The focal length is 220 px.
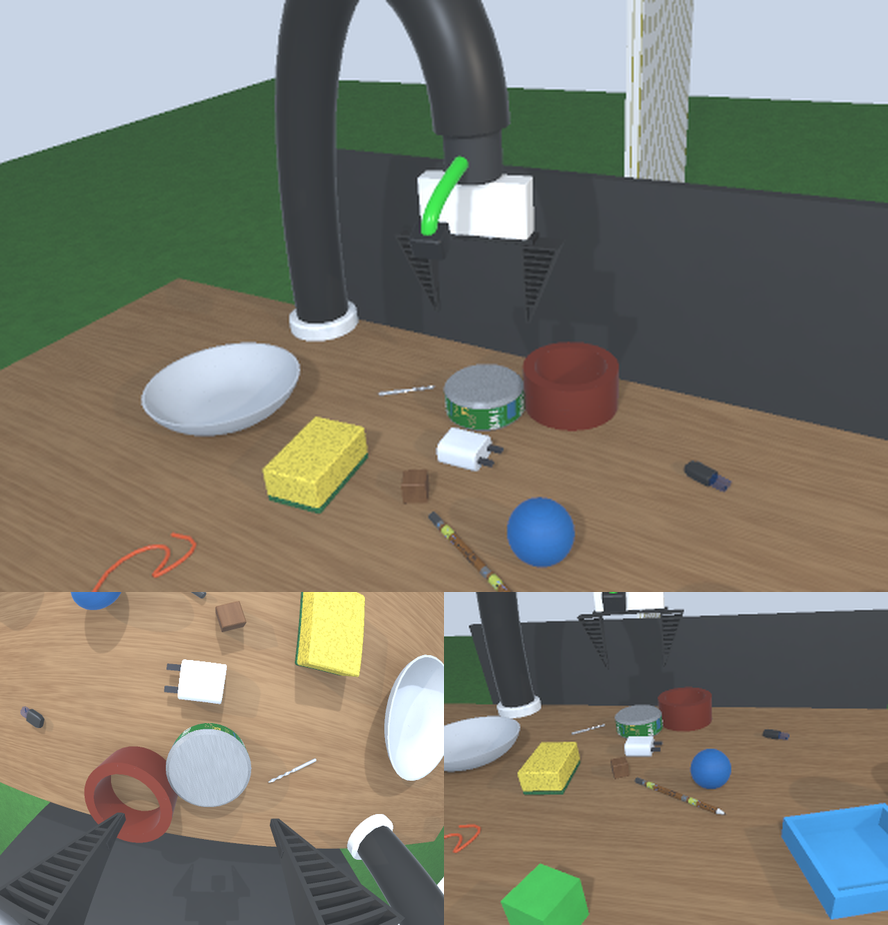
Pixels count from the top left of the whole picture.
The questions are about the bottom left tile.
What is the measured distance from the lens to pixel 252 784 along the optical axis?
0.26 metres

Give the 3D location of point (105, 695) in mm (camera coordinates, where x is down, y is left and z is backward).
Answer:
(-70, 129, -210)

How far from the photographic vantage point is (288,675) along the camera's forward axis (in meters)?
0.21

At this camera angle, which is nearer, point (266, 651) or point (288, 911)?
point (266, 651)

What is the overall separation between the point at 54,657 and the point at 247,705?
0.24m

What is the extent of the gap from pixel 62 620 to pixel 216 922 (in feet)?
2.10

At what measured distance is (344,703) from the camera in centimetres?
22.3

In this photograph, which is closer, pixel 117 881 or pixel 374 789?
pixel 374 789

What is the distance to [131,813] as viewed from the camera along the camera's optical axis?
25.4cm

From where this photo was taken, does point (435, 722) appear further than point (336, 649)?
Yes

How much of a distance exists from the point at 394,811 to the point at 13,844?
37.86 inches

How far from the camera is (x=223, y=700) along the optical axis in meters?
0.22

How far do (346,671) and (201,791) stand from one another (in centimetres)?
18.7

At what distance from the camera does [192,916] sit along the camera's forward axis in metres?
0.43

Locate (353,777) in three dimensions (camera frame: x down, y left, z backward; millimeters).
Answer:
(26, -179, -260)

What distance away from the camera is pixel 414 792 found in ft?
0.92

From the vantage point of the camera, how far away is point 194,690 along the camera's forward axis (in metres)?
0.19
